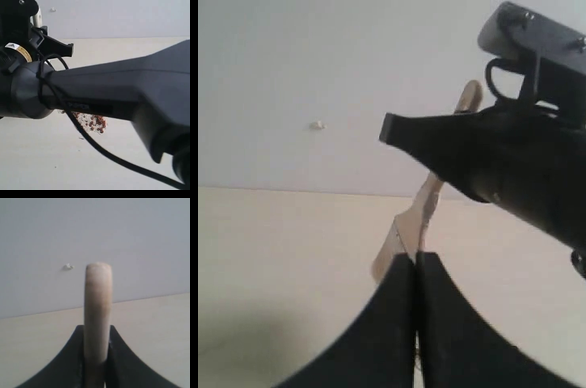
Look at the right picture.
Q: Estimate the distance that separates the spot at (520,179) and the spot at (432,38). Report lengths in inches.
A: 21.7 inches
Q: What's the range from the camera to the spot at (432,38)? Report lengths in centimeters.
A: 69.1 centimeters
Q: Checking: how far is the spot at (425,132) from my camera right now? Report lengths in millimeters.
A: 260 millimeters
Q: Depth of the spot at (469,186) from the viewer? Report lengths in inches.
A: 10.0 inches
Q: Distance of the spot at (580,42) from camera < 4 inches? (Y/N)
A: N
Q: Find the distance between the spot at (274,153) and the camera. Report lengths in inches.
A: 27.3 inches
